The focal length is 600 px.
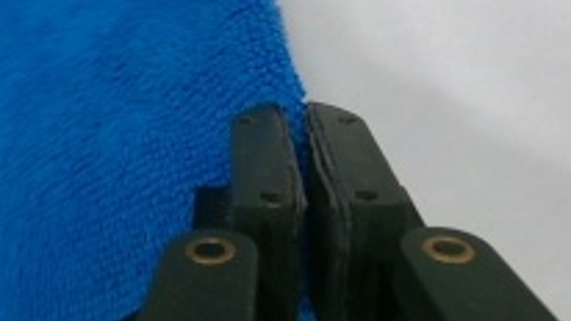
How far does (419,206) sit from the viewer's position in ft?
0.470

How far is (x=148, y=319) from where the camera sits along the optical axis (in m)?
0.059

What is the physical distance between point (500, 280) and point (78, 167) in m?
0.102

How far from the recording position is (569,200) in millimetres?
140

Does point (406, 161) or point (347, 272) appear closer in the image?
point (347, 272)

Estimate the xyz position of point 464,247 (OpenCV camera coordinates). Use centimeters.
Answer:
(2.0, 1.0, 7.1)

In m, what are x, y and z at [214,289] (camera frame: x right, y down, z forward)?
(-0.008, 0.014, 0.064)

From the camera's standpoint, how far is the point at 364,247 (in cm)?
7.6

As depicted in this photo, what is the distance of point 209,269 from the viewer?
67 millimetres

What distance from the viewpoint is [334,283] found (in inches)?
3.06

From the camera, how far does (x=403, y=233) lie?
0.077m

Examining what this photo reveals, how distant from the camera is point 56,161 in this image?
141 millimetres

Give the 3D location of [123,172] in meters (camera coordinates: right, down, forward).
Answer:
(-0.036, 0.003, 0.132)

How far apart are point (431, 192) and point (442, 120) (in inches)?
0.73

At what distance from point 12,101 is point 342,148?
10.5cm

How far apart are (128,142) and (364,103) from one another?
0.193ft

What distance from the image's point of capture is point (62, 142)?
0.471ft

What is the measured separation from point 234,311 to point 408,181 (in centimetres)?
9.1

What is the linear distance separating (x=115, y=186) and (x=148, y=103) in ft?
0.068
